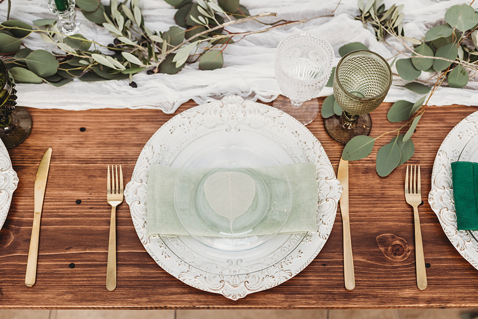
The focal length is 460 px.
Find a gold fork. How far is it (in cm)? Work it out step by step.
Pixel: (415, 204)
Endpoints: (408, 165), (422, 289)
Span in pixels = √((422 - 408)² + (289 - 165)²) = 125 px
True span ≈ 19.1 cm
Depth = focal length · true span / span in pixels = 460 · 19.1 / 125 = 70.3 cm
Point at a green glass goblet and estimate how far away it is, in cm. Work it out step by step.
Pixel: (357, 93)
Endpoints: (341, 142), (372, 52)
Span in pixels = √((372 - 341)² + (142 - 52)²) = 95 px
True span ≈ 15.3 cm
Depth = focal length · true span / span in pixels = 460 · 15.3 / 95 = 74.1 cm
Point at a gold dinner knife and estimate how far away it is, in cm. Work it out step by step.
Pixel: (37, 218)
Endpoints: (29, 286), (49, 147)
Span in pixels = √((49 - 29)² + (286 - 147)²) = 140 px
True span ≈ 21.5 cm
Depth = focal length · true span / span in pixels = 460 · 21.5 / 140 = 70.6 cm
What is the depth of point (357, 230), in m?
0.707
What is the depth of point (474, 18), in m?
0.757
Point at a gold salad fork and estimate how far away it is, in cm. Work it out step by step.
Pixel: (114, 203)
Endpoints: (110, 290), (115, 165)
Span in pixels = √((115 - 110)² + (290 - 165)²) = 125 px
True span ≈ 19.0 cm
Depth = focal length · true span / span in pixels = 460 · 19.0 / 125 = 69.9 cm
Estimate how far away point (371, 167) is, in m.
0.749
